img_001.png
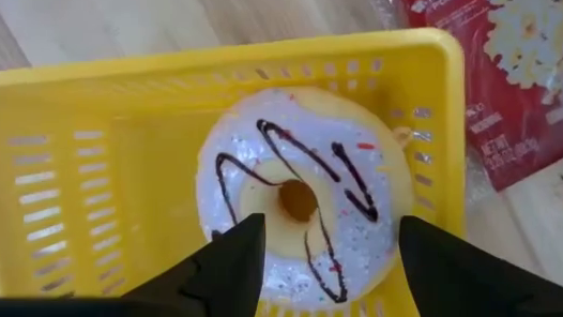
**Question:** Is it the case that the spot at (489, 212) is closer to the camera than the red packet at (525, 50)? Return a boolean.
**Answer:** false

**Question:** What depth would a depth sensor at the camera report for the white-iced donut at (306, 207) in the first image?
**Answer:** The camera is 130 millimetres from the white-iced donut at (306, 207) in the first image.

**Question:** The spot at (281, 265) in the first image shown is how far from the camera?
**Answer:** Roughly 123 millimetres from the viewpoint.

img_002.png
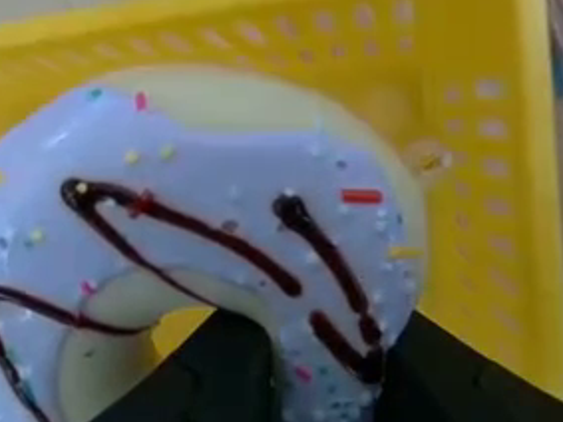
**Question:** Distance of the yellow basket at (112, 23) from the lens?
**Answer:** Looks like 106 millimetres.

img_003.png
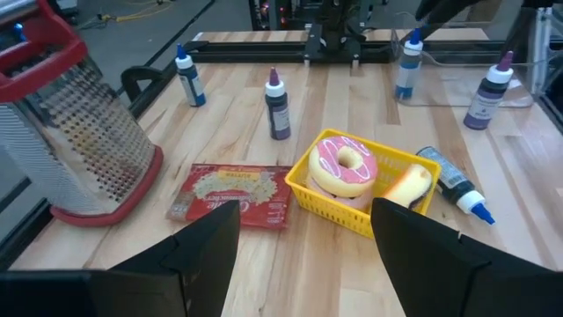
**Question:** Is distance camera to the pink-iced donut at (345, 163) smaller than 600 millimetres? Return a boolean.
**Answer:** true

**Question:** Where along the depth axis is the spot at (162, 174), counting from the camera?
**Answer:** I'd estimate 445 millimetres.

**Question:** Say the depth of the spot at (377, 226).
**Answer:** It's about 100 millimetres away.

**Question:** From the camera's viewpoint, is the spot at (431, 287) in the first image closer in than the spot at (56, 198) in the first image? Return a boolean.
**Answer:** true

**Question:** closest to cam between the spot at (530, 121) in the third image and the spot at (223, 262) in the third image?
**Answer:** Pretty sure it's the spot at (223, 262) in the third image.

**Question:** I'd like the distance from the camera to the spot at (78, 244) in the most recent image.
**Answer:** 368 millimetres from the camera.

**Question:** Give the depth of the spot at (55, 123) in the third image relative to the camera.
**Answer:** About 290 millimetres from the camera.

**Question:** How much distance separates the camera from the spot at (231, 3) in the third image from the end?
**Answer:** About 152 millimetres from the camera.

